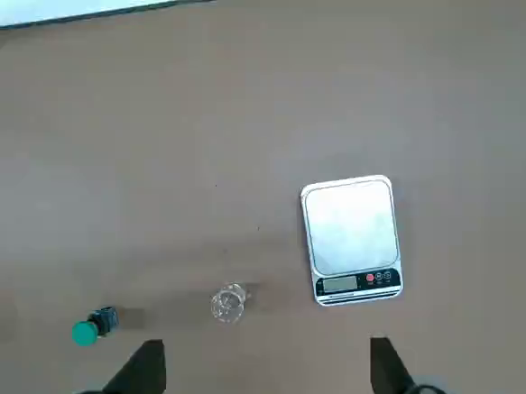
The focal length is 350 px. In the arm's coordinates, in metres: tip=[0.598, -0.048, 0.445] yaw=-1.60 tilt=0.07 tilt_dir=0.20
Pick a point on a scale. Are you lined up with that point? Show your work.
Scale: at (349, 212)
Where the gripper would land: (290, 238)
Offset right in the image ≈ 0.096 m
Offset up in the image ≈ 0.045 m
Image right, in the arm's axes = (cos(yaw), sin(yaw)) = (cos(-1.60), sin(-1.60)) = (-0.029, -1.000)
Image up, in the arm's axes = (-sin(yaw), cos(yaw)) = (1.000, -0.029)
Move = offset right × image right + offset up × image up = 0.096 × (-0.029, -1.000) + 0.045 × (1.000, -0.029) = (0.042, -0.097) m
Target = tip + move = (0.598, -0.048) + (0.042, -0.097) = (0.640, -0.145) m
Distance to move = √(0.042² + (-0.097)²) = 0.106 m
Lined up (within 0.02 m)? 0.106 ≥ 0.02, so no
